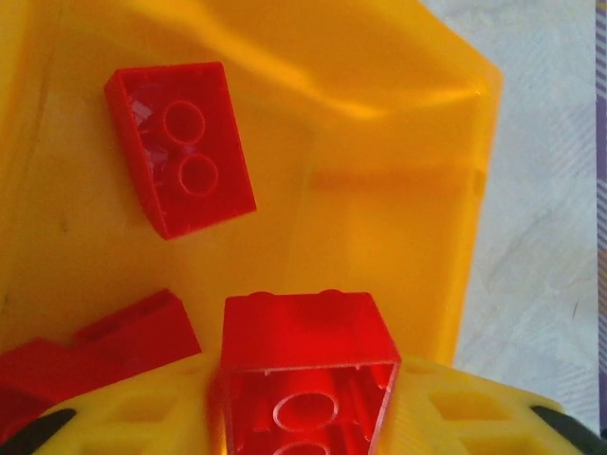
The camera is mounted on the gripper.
Would a 6 centimeters slot accommodate the red studded plastic bricks widthwise?
yep
Distance of the red studded plastic bricks from the lens? Report lengths in cm.
11.2 centimeters
